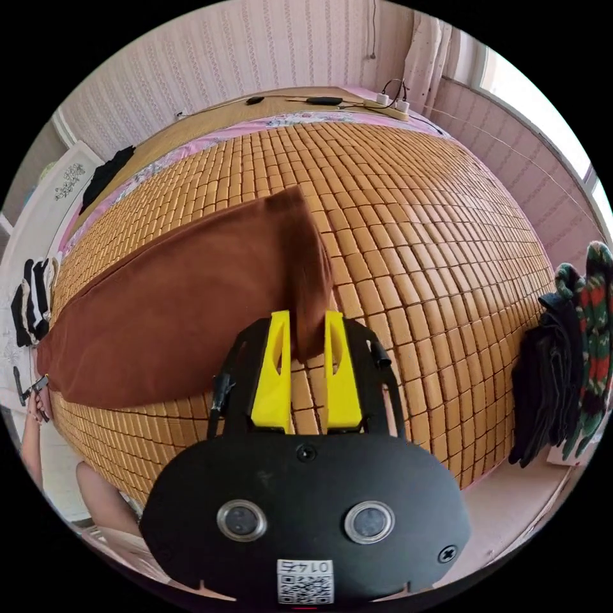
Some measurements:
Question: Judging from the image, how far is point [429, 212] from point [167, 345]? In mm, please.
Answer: 451 mm

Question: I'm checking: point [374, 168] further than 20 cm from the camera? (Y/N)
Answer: Y

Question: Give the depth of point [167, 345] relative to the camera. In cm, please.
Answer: 18.7 cm

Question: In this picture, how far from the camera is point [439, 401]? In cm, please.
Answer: 16.8 cm

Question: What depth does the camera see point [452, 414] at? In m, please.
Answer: 0.162 m

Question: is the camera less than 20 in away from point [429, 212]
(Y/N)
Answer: Y

